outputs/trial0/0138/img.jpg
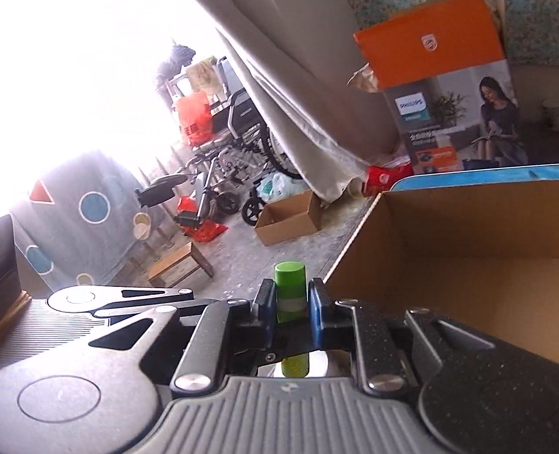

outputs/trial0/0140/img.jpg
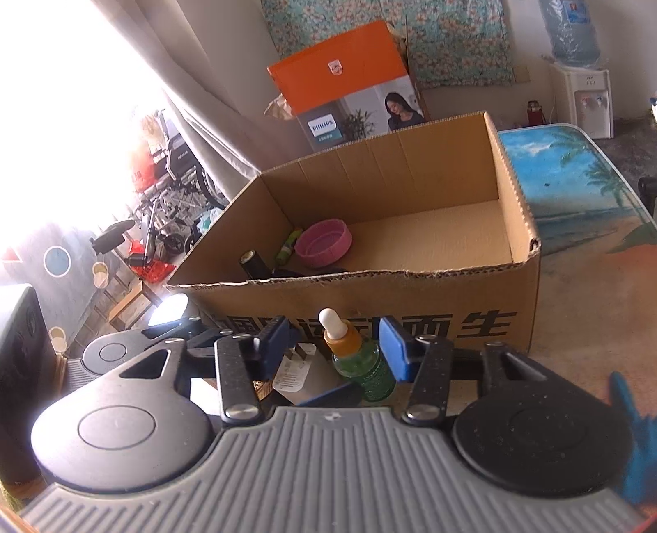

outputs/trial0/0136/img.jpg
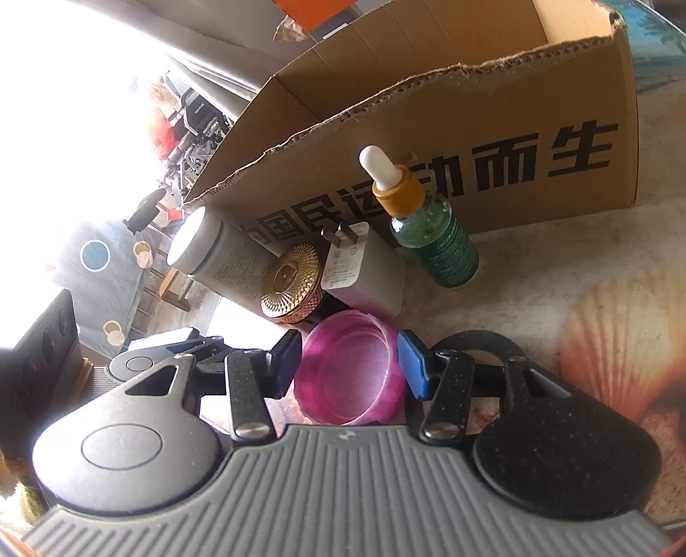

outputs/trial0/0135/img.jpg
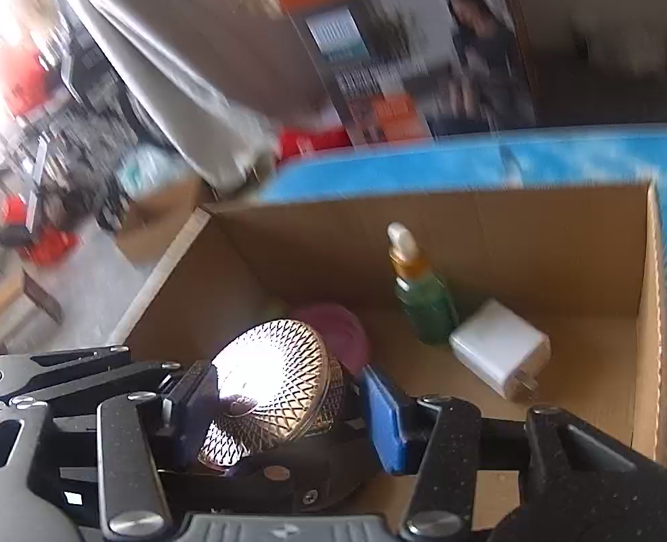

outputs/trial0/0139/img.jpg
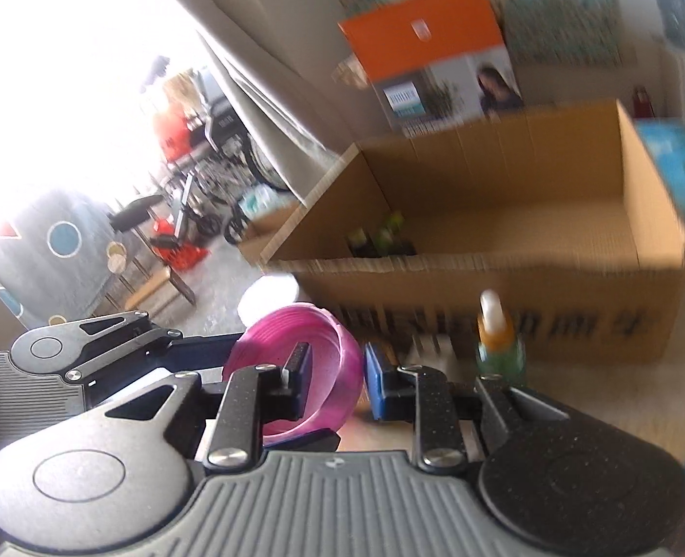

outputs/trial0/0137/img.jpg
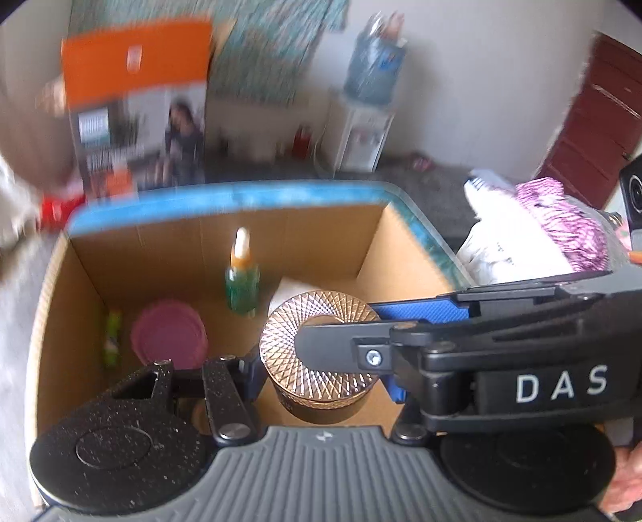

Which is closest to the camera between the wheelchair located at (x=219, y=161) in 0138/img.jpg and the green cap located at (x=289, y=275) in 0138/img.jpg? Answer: The green cap
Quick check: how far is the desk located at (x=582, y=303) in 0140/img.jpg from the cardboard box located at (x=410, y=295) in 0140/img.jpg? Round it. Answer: 17 cm
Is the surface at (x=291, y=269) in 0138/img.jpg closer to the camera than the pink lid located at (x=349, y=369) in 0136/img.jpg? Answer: Yes
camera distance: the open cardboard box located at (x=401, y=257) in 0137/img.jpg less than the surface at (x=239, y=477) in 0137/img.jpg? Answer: No
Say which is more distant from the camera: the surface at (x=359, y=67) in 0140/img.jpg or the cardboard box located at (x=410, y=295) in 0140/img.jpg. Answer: The surface at (x=359, y=67) in 0140/img.jpg
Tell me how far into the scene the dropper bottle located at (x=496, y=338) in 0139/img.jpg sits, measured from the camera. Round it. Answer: 20 cm
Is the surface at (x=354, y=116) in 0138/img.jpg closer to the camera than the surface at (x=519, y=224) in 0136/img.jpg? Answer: No
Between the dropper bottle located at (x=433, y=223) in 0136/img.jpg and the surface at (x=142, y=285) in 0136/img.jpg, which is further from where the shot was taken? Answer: The surface at (x=142, y=285) in 0136/img.jpg
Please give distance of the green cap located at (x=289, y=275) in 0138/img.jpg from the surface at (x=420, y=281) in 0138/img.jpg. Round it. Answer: 34 cm
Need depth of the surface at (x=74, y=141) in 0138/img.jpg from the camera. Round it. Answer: 192 cm
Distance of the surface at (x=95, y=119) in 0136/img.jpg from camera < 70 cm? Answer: No
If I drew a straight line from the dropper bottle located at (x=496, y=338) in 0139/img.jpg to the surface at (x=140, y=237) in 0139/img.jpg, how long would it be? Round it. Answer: 244 cm
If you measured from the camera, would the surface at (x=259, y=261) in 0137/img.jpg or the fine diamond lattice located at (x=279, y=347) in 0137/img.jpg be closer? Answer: The fine diamond lattice located at (x=279, y=347) in 0137/img.jpg
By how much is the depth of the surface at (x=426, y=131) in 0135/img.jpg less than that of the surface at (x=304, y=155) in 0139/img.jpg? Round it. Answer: 41 cm
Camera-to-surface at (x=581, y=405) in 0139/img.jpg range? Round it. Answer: 21 cm
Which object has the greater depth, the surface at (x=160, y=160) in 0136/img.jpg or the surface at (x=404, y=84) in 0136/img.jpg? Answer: The surface at (x=160, y=160) in 0136/img.jpg
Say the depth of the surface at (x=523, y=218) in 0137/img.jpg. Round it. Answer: 48 cm
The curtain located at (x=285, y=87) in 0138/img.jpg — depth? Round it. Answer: 127 cm
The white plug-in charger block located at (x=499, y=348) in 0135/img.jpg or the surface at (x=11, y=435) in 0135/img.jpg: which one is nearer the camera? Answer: The surface at (x=11, y=435) in 0135/img.jpg
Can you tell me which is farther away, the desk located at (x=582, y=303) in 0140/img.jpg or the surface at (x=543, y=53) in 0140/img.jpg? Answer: The surface at (x=543, y=53) in 0140/img.jpg
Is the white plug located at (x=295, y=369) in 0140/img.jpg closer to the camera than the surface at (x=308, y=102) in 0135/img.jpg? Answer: Yes
